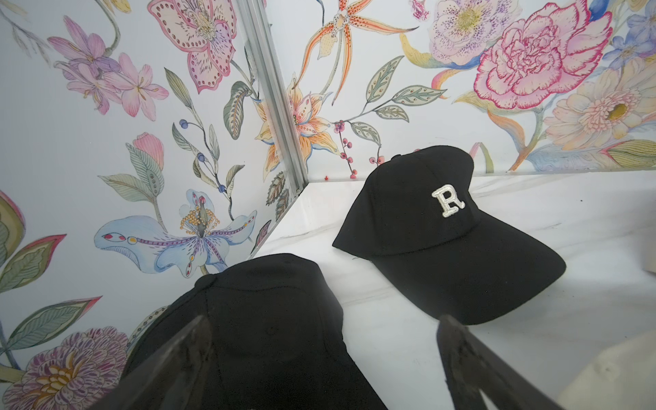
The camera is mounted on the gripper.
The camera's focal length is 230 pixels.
The left-right offset of the back black cap located at [468, 267] with respect to the end effector is 14.1cm right.
In the pointing direction, the distance still to close between the jaws and the back black cap located at [468, 267] is 11.1cm.
